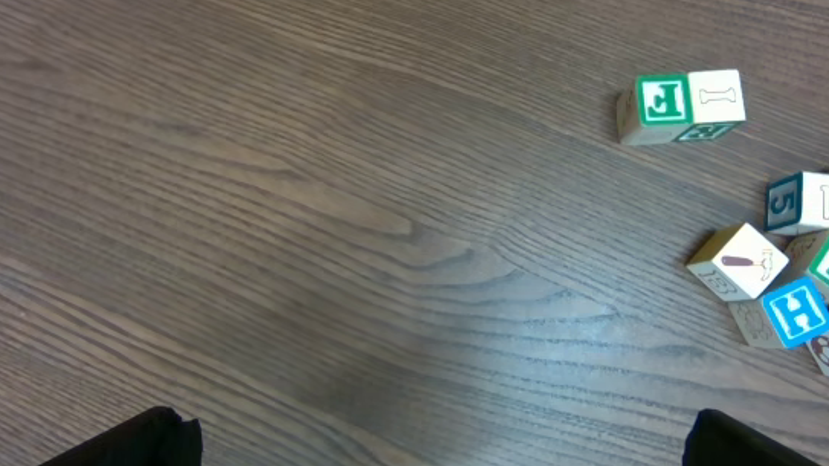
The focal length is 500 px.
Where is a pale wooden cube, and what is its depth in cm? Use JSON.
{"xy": [738, 262], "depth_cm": 26.5}
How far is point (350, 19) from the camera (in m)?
0.318
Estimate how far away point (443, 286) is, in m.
0.295
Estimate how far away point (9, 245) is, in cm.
30.2
